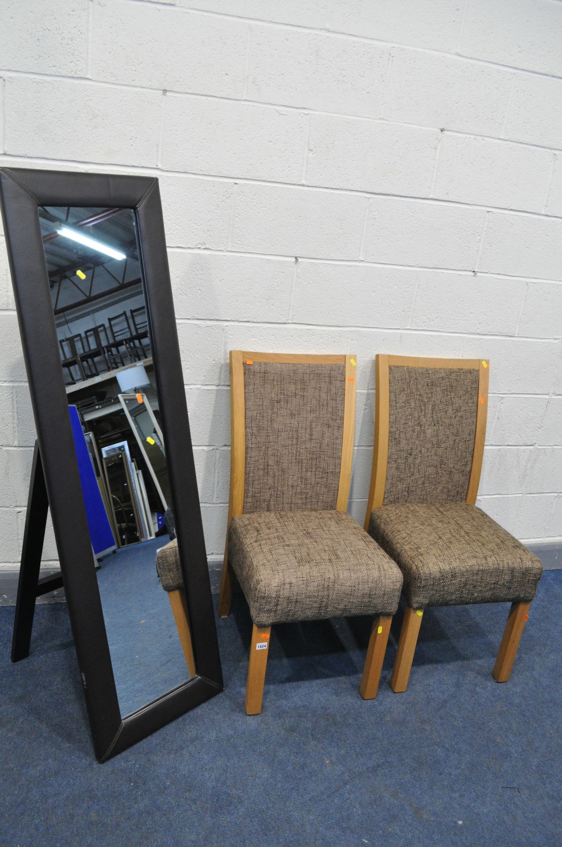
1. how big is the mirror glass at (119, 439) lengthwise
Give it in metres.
1.217 metres
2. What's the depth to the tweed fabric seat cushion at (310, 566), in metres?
1.746 metres
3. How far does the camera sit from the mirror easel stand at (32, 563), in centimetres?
190.3 centimetres
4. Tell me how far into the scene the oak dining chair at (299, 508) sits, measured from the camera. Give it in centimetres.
207.2 centimetres
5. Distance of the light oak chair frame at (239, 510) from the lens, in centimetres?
202.7 centimetres
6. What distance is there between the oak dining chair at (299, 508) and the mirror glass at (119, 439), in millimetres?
621 millimetres
